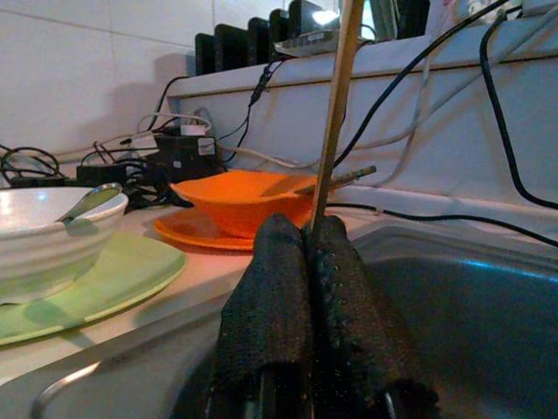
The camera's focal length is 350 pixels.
### Which one is less deep in the scene, the spot at pixel [478, 44] or the spot at pixel [109, 75]?
the spot at pixel [478, 44]

### Which one is more distant from the lens: the spot at pixel [500, 75] or the spot at pixel [120, 272]?
the spot at pixel [500, 75]

### What's the depth of the spot at pixel [546, 161] in this frame?
14.3 in

### In this picture, how far from the camera is the spot at pixel [159, 397]?
6.9 in

